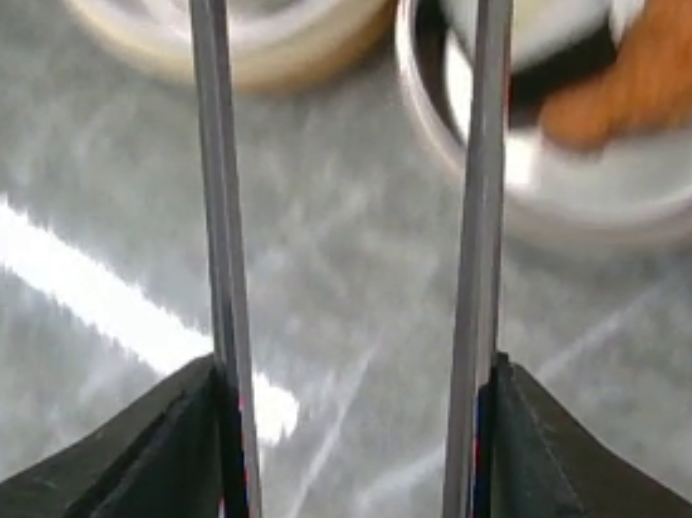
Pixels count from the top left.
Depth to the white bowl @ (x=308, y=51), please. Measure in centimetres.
27.2 centimetres.
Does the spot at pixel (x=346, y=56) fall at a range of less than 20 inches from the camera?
Yep.
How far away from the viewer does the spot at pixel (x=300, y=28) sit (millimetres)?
261 millimetres.
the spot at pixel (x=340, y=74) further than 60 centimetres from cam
Nope.
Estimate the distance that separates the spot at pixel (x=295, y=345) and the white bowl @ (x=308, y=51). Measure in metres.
0.094 metres.
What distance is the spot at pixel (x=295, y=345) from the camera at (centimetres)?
31.4 centimetres.
